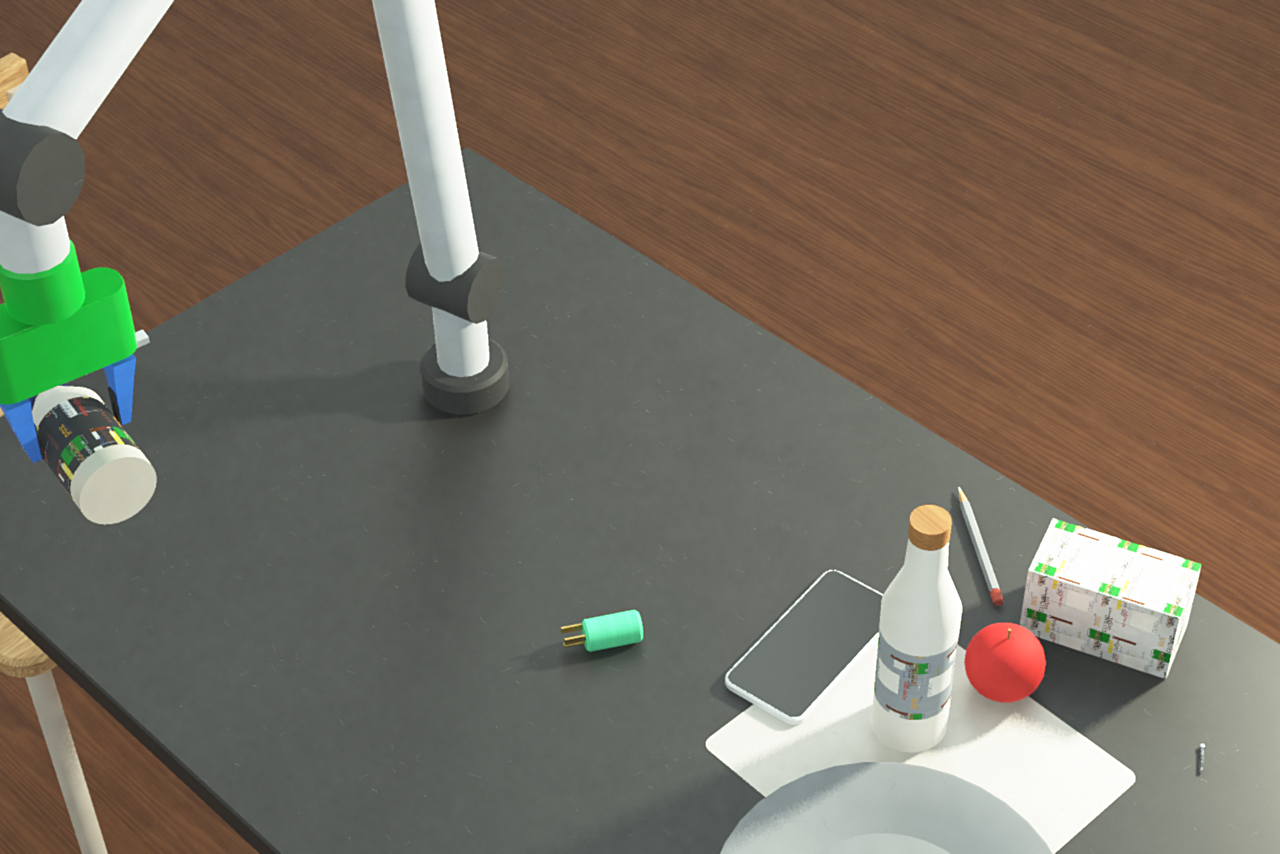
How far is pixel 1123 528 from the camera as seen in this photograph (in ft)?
10.136

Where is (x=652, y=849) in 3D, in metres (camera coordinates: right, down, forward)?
(0.009, 0.320, 1.653)

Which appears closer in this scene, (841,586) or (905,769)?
(905,769)

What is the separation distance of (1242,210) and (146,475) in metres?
2.519

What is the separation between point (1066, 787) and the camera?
168.8 cm

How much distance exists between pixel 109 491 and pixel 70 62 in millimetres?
300

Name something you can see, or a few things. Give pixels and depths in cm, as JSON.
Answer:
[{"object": "box", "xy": [1109, 597], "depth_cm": 173.4}, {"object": "bottle", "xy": [92, 454], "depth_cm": 149.7}]

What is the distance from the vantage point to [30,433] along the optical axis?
151.0 centimetres

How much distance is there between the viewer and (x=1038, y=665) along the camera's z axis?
5.645 ft

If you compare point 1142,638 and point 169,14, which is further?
point 169,14

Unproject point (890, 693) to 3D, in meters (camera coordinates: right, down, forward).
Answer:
(0.192, 0.205, 1.678)

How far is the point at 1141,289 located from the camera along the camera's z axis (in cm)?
347.1

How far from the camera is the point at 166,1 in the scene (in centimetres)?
142.7

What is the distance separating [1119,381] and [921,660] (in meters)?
1.769

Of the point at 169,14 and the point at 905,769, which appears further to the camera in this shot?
the point at 169,14

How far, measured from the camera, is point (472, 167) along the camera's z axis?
7.492ft

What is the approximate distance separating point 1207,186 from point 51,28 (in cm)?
211.5

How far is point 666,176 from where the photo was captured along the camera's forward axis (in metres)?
3.707
